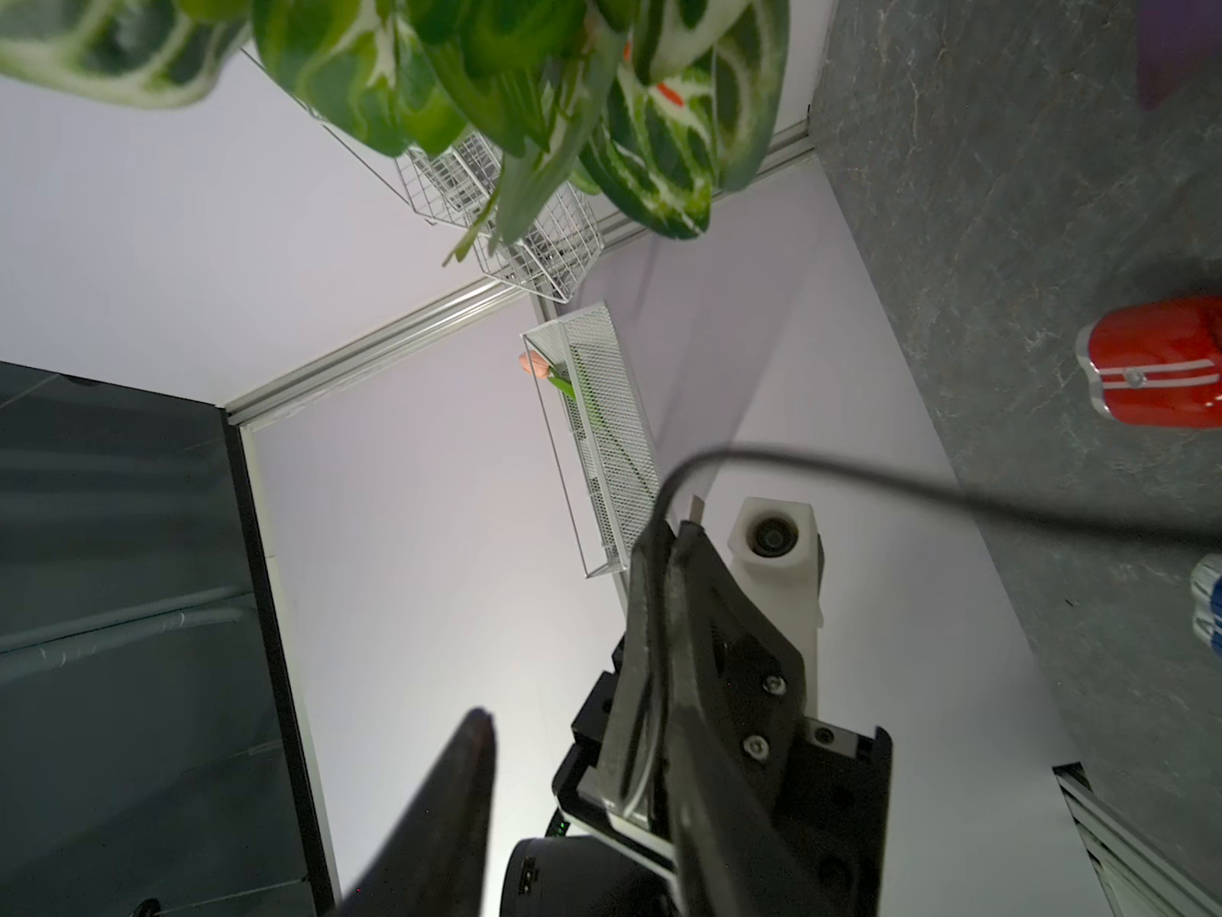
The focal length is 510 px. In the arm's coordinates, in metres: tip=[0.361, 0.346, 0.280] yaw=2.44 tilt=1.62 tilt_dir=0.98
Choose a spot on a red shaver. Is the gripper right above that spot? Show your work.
Red shaver: pixel (1184, 365)
Going straight down, the gripper lands at: (673, 714)
Gap right in the image: about 0.109 m
Gap up in the image: about -0.151 m (measured parallel to the ground, though from here the point appears above the landing spot)
Image right, in the arm's axes = (cos(yaw), sin(yaw)) = (cos(2.44), sin(2.44)) = (-0.764, 0.645)
Image up, in the arm's axes = (-sin(yaw), cos(yaw)) = (-0.645, -0.764)
Move = gap right * image right + gap up * image up = 0.109 * (-0.764, 0.645) + (-0.151) * (-0.645, -0.764) = (0.014, 0.186) m
New position = tip + move = (0.361, 0.346) + (0.014, 0.186) = (0.375, 0.532) m
Distance to move = sqrt(0.014^2 + 0.186^2) = 0.187 m
Lined up (within 0.02 m)? 0.187 >= 0.02, so no
